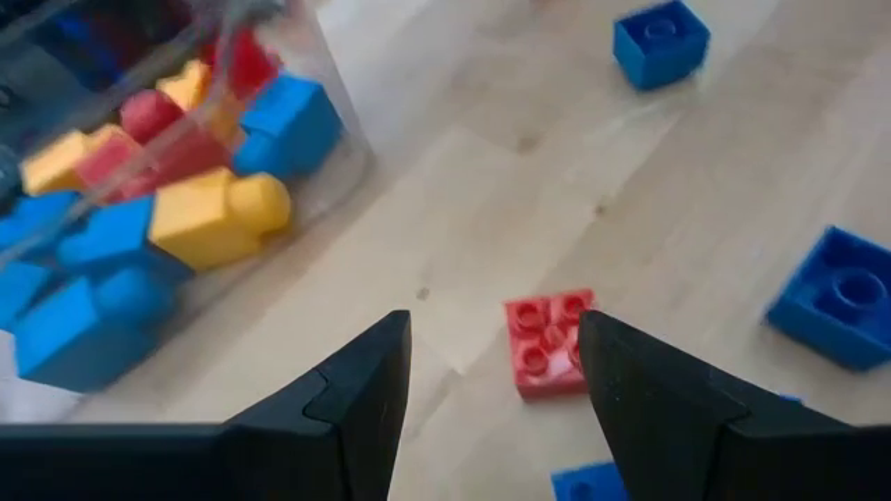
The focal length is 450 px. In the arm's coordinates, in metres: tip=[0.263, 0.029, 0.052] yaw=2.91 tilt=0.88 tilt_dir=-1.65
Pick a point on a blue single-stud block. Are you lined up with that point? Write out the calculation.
Blue single-stud block: pixel (660, 35)
Spot straight below the gripper: (511, 396)
Error right in the picture ~ 0.083 m
Error up in the picture ~ 0.158 m
Picture right, in the arm's axes = (cos(yaw), sin(yaw)) = (cos(2.91), sin(2.91)) = (-0.973, 0.230)
Picture up, in the arm's axes = (-sin(yaw), cos(yaw)) = (-0.230, -0.973)
Move = error right * picture right + error up * picture up = 0.083 * (-0.973, 0.230) + 0.158 * (-0.230, -0.973) = (-0.117, -0.135) m
Target = tip + move = (0.263, 0.029) + (-0.117, -0.135) = (0.146, -0.106) m
Length of the move = sqrt((-0.117)**2 + (-0.135)**2) = 0.179 m
Lined up (within 0.02 m)? 0.179 >= 0.02, so no
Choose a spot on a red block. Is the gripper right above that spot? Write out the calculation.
Red block: pixel (543, 317)
Spot straight below the gripper: (511, 396)
Error right in the picture ~ 0.014 m
Error up in the picture ~ 0.023 m
Picture right, in the arm's axes = (cos(yaw), sin(yaw)) = (cos(2.91), sin(2.91)) = (-0.973, 0.230)
Picture up, in the arm's axes = (-sin(yaw), cos(yaw)) = (-0.230, -0.973)
Move = error right * picture right + error up * picture up = 0.014 * (-0.973, 0.230) + 0.023 * (-0.230, -0.973) = (-0.019, -0.019) m
Target = tip + move = (0.263, 0.029) + (-0.019, -0.019) = (0.244, 0.010) m
Length of the move = sqrt((-0.019)**2 + (-0.019)**2) = 0.027 m
Lined up (within 0.02 m)? 0.027 >= 0.02, so no
